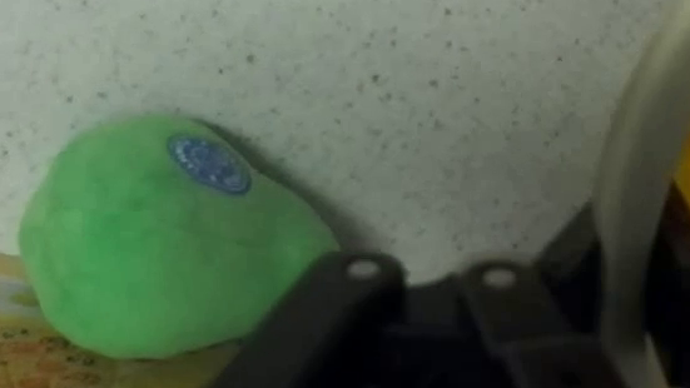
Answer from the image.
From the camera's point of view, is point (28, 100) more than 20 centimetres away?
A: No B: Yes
B
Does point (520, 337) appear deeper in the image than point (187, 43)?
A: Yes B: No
B
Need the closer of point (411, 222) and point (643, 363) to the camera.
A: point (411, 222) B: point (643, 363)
B
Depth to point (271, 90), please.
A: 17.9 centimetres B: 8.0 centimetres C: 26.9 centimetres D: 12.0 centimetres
C
